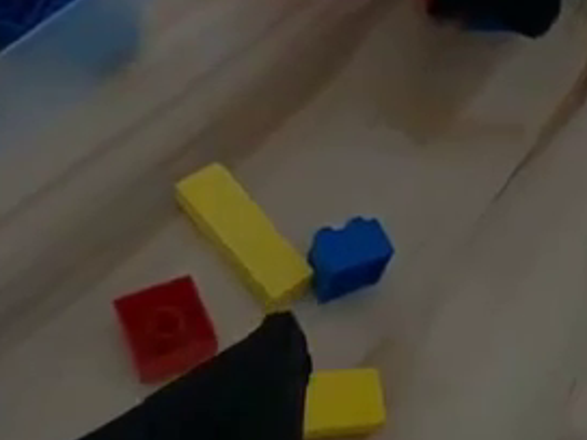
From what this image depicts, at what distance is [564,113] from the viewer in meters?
0.41

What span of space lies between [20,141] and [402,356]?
0.665ft

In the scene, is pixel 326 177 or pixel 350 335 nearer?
pixel 350 335

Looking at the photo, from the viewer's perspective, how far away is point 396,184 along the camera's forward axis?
369 millimetres

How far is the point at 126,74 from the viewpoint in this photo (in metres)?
0.38

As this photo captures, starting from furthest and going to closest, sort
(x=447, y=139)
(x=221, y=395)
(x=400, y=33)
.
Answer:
(x=400, y=33)
(x=447, y=139)
(x=221, y=395)

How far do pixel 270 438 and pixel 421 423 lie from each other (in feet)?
0.77

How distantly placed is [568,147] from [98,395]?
0.943ft

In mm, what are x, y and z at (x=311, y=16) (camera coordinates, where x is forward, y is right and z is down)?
(424, 12, -122)

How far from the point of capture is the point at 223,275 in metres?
0.33

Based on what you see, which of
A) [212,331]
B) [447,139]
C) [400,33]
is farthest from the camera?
[400,33]

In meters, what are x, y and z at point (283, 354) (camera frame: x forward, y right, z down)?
(0.090, -0.001, 0.017)

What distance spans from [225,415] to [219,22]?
362 mm

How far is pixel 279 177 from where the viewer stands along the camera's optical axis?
1.185 ft

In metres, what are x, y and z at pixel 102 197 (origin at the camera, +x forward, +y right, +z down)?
(0.342, -0.085, -0.010)

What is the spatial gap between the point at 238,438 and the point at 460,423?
0.25 m

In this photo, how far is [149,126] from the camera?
366 millimetres

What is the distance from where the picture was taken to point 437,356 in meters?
0.32

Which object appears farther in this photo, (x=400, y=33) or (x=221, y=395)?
(x=400, y=33)

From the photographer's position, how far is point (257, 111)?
1.250ft

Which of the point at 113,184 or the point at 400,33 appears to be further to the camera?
the point at 400,33

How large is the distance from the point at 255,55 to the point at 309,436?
0.21m

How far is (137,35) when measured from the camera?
387 mm
